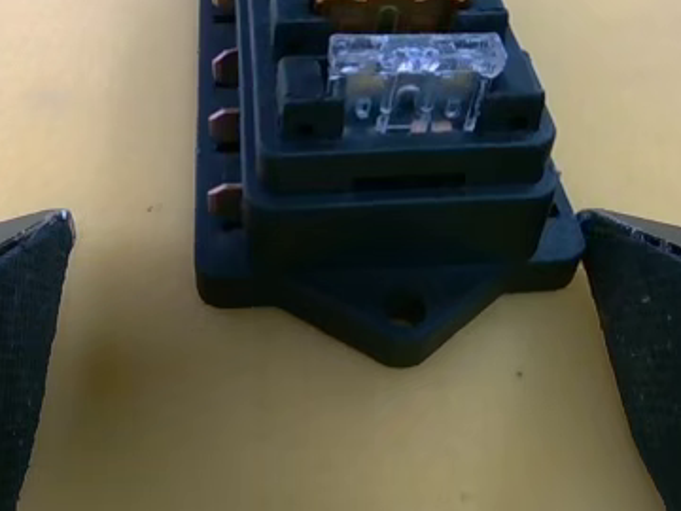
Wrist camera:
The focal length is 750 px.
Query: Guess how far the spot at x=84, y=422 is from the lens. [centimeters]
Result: ~9.3 centimeters
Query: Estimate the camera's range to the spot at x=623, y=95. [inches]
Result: ~5.4 inches
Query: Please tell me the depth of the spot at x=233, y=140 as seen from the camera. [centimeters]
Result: ~10.8 centimeters
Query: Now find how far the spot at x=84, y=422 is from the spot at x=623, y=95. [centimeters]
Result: ~10.7 centimeters
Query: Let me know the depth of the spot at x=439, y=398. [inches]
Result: ~4.0 inches
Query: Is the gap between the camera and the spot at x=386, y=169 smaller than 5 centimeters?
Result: no
